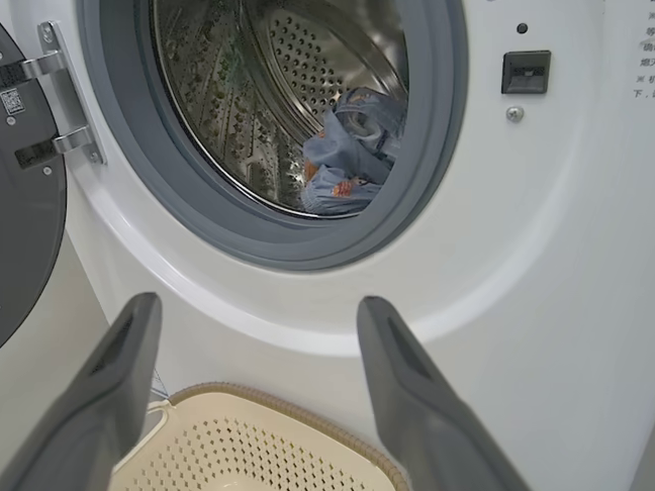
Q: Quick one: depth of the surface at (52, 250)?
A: 18.7 in
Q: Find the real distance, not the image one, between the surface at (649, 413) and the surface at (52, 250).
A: 19.8 in
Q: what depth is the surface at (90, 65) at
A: 16.2 in
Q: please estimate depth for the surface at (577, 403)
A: 13.4 in
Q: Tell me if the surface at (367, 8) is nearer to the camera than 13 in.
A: no
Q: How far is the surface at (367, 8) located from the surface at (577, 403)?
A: 18.7 in
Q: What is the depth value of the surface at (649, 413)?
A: 12.6 in
